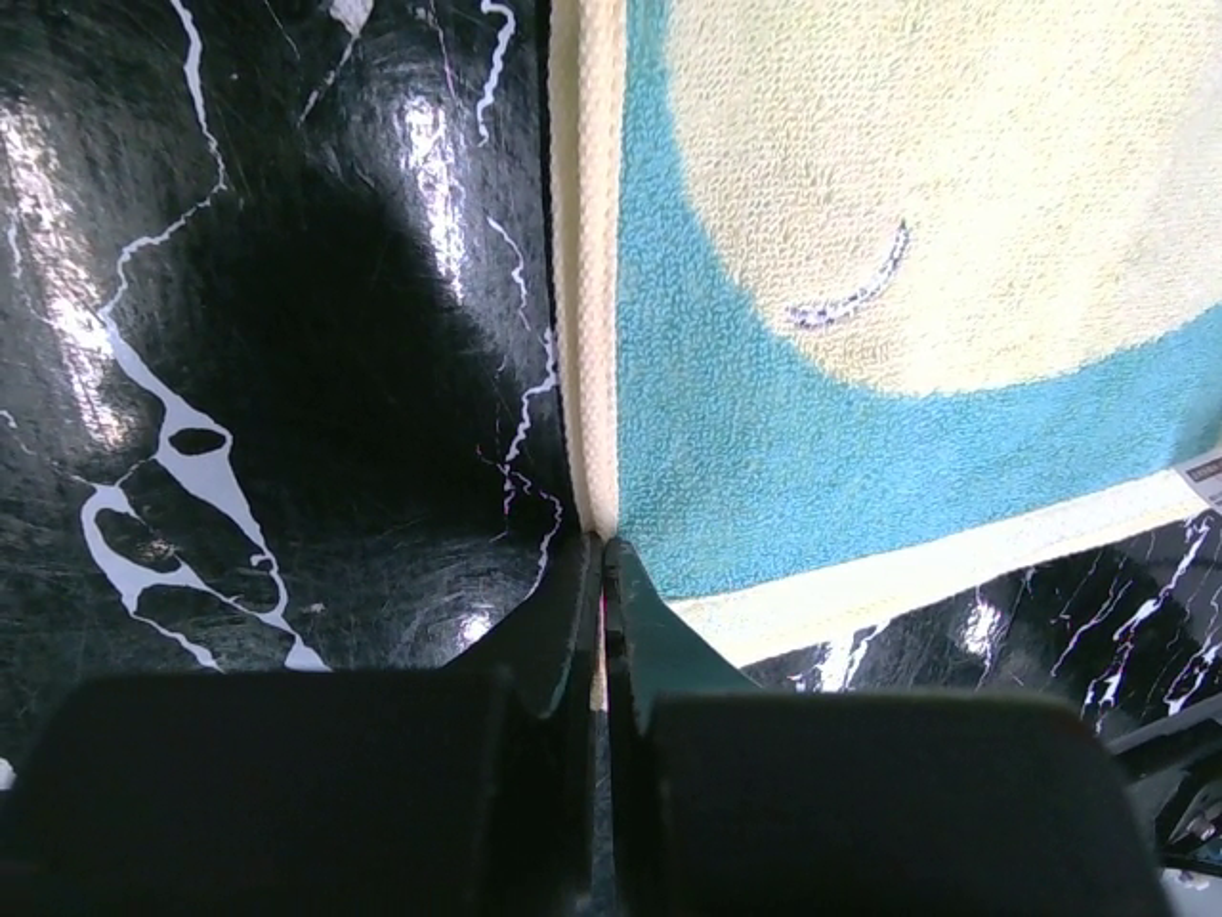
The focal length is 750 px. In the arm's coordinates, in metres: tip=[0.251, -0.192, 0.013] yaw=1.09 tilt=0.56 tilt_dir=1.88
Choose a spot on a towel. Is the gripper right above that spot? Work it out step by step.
Towel: pixel (898, 314)
Where the gripper would land: (599, 555)
Offset right in the picture ≈ 0.060 m
Offset up in the picture ≈ 0.046 m
Picture right, in the arm's axes = (cos(yaw), sin(yaw)) = (cos(1.09), sin(1.09)) = (0.462, 0.887)
Picture up, in the arm's axes = (-sin(yaw), cos(yaw)) = (-0.887, 0.462)
Move = offset right · picture right + offset up · picture up = 0.060 · (0.462, 0.887) + 0.046 · (-0.887, 0.462) = (-0.013, 0.074) m
New position = tip + move = (0.251, -0.192) + (-0.013, 0.074) = (0.238, -0.118) m
Distance to move = √((-0.013)² + 0.074²) = 0.075 m
Lined up (within 0.02 m)? 0.075 ≥ 0.02, so no
